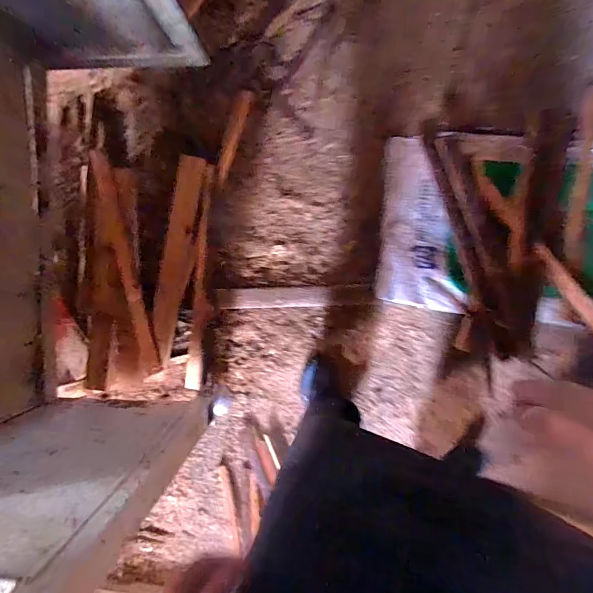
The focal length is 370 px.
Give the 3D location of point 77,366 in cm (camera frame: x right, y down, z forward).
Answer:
(-53.5, 17.0, 90.6)

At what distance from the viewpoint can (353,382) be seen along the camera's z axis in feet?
2.89

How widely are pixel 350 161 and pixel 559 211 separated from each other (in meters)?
0.49

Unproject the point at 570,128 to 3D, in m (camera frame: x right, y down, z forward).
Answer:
(0.596, -0.365, 0.806)

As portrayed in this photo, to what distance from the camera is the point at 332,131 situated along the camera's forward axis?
84.6 centimetres

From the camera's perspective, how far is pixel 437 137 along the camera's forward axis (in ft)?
2.64

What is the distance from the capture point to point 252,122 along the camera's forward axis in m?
0.83

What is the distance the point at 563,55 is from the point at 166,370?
1100mm

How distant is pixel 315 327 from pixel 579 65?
2.550 ft

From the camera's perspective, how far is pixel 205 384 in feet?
2.83

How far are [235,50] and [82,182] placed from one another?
1.492 feet

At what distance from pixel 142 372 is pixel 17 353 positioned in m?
0.23

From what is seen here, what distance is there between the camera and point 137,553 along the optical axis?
3.105 ft

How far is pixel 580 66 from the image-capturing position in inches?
30.30

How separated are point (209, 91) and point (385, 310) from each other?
0.63 m

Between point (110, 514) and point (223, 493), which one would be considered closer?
point (110, 514)

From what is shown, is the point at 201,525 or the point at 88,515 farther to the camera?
the point at 201,525

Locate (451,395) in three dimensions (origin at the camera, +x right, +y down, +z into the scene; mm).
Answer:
(355, 226, 848)

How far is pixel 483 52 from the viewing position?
0.81 metres

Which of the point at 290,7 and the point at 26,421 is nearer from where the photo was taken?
the point at 26,421

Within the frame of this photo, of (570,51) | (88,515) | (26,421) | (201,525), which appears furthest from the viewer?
(201,525)

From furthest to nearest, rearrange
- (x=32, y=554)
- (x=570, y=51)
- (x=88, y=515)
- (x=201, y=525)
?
1. (x=201, y=525)
2. (x=570, y=51)
3. (x=88, y=515)
4. (x=32, y=554)

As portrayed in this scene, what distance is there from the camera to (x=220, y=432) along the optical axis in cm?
91.5
